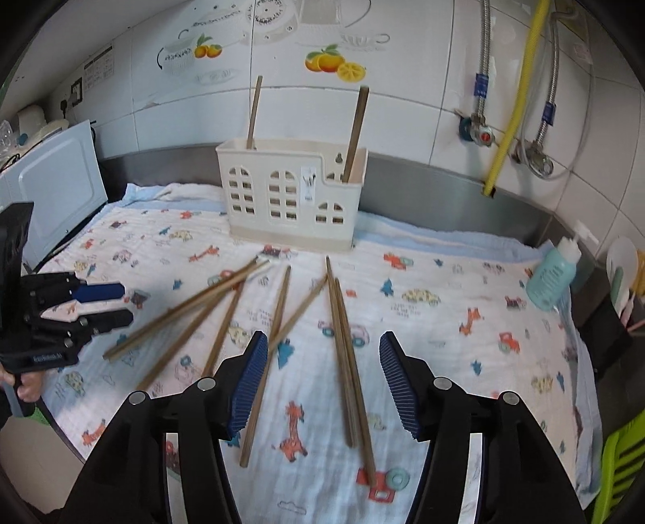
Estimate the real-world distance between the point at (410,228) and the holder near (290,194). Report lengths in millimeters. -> 235 mm
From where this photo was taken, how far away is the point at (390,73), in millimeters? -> 288 mm
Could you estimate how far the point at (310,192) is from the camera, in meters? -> 0.292 m
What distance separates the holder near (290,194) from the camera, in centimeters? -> 29.7 cm
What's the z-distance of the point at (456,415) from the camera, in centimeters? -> 5.8 cm
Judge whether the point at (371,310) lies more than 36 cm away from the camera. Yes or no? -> No
